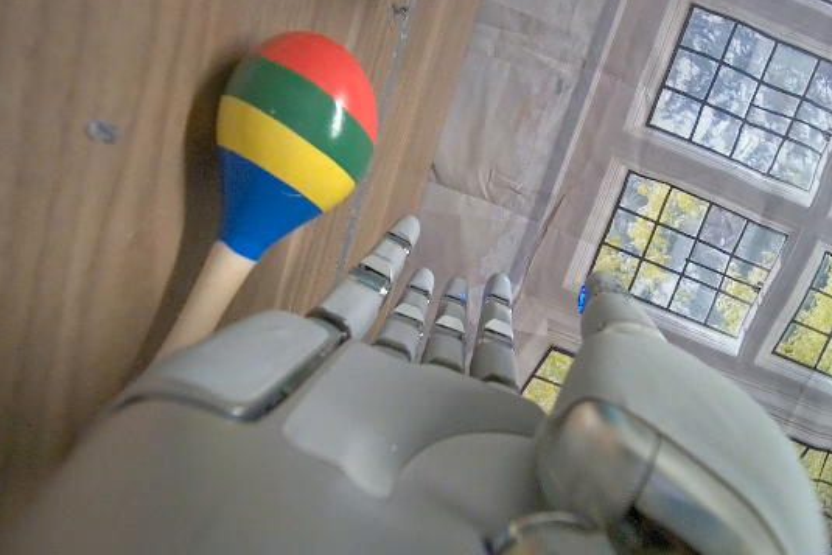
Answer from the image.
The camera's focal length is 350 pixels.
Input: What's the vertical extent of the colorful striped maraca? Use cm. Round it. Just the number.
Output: 6
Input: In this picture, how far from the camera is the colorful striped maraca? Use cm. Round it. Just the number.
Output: 12
